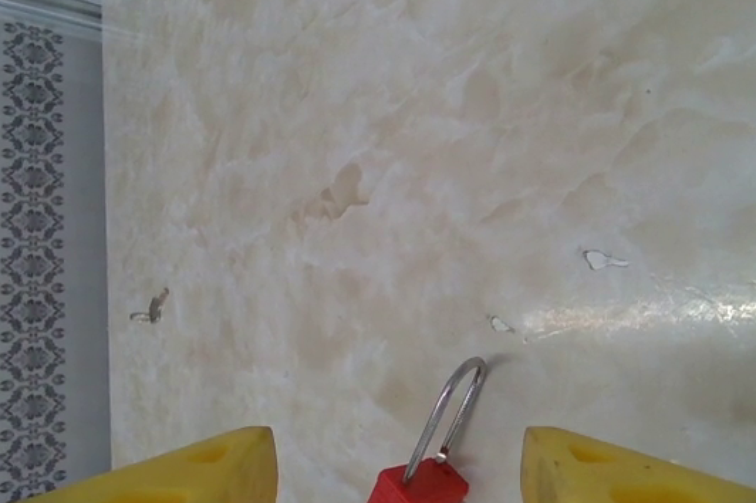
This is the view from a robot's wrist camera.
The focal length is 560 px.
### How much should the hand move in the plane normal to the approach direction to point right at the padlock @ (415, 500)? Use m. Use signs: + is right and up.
(+0.008, -0.115)

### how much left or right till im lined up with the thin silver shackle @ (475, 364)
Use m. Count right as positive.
+0.034

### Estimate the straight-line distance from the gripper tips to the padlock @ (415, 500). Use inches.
5.7

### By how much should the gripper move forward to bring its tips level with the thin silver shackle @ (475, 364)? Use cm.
12.3

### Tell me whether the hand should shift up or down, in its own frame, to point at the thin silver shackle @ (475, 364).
down

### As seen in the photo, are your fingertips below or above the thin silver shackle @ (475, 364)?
below

